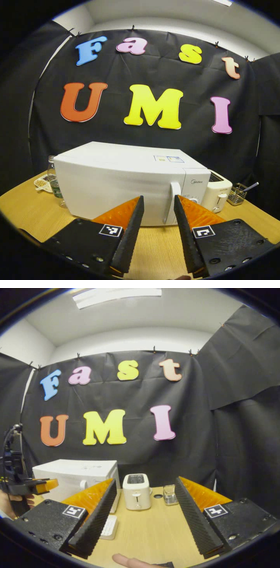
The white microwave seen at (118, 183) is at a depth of 260 mm.
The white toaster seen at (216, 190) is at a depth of 315 mm.
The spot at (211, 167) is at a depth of 688 mm.
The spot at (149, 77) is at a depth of 703 mm.
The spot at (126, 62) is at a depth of 686 mm.
